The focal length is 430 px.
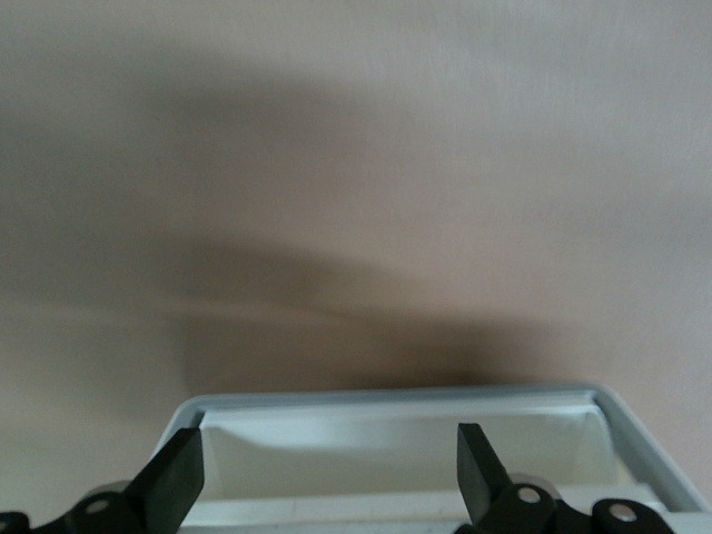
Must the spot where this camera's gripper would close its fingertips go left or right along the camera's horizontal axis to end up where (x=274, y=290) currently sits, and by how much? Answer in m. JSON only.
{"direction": "left", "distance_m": 0.039}

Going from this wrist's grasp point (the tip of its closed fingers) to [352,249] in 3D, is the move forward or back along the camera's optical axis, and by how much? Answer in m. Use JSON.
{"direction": "forward", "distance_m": 0.075}

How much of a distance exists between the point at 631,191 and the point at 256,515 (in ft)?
0.828

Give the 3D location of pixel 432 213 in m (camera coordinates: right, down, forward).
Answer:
(0.039, -0.031, 0.230)

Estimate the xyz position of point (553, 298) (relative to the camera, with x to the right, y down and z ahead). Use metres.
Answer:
(0.115, 0.016, 0.254)

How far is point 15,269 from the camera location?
0.794 ft

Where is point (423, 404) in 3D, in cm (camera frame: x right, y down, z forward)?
(4.0, 8.4, 27.2)

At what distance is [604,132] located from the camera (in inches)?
8.36

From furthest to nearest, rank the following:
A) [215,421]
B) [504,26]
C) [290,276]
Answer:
1. [215,421]
2. [290,276]
3. [504,26]

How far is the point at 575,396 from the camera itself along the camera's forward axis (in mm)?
271

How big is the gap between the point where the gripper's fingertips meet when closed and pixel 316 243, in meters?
0.108

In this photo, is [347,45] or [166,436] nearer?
[347,45]

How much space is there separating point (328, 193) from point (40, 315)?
18.9 centimetres

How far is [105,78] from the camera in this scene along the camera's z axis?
19.9cm

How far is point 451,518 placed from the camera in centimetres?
20.5

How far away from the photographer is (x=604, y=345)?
0.271 m

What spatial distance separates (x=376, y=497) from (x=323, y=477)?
0.277 ft

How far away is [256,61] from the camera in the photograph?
0.645 feet

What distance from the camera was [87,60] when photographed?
19.6 cm

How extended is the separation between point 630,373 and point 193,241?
286mm

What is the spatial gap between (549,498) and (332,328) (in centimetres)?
17.3

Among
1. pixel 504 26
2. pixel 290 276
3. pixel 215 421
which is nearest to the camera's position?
pixel 504 26

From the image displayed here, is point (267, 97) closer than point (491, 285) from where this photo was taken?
Yes

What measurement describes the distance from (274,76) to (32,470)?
12.94 inches

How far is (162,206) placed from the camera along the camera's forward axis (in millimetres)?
227

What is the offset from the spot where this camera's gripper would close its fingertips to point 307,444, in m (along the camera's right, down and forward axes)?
(-0.023, 0.048, 0.110)
